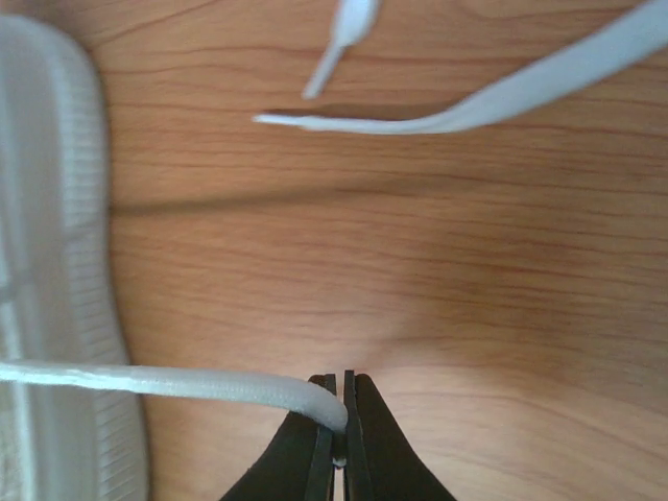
Q: How far into the scene is the spot at column 648, row 356, counting from the camera?
A: 103 millimetres.
Q: Between the spot at column 598, row 421 and the spot at column 296, row 281, how much farther out is the latter?
A: 31 millimetres.
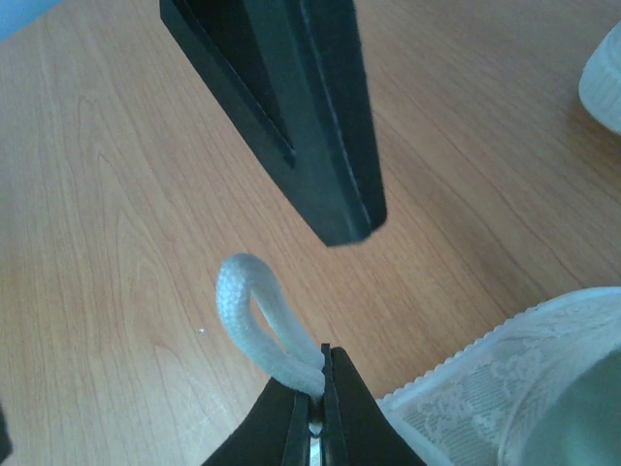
Q: How far into the scene is the spot at column 116, row 51, counting from the camera?
A: 363 millimetres.
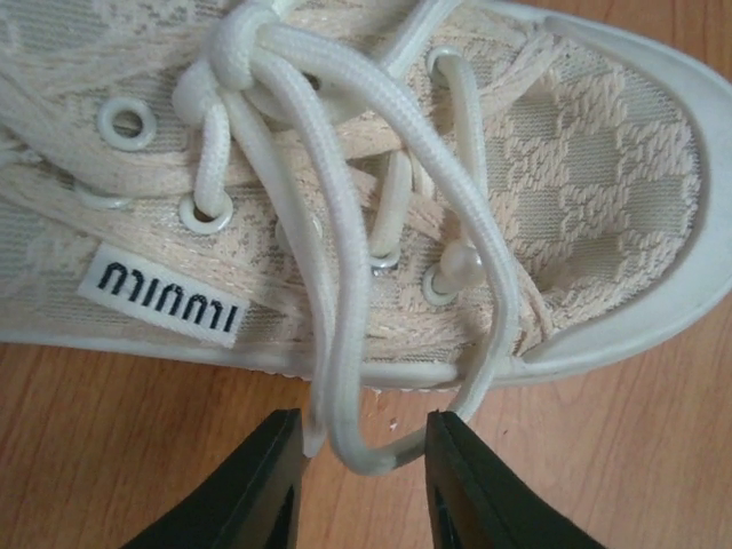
Q: How far into the scene is the spot at column 361, row 400, counting from the camera?
A: 138 millimetres.
